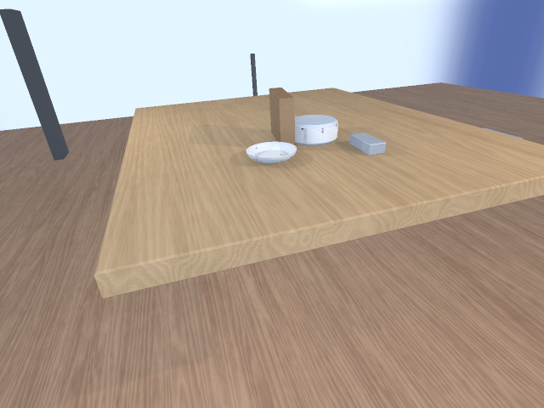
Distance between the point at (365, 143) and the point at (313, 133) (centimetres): 8.8 centimeters
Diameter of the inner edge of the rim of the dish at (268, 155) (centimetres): 7.4 centimeters
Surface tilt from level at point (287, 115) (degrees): 90°
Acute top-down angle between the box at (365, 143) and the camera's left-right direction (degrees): 75°
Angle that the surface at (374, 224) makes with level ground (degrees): 90°
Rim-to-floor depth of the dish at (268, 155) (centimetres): 1.1 centimeters
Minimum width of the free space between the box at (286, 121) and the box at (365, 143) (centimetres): 9.4 centimeters
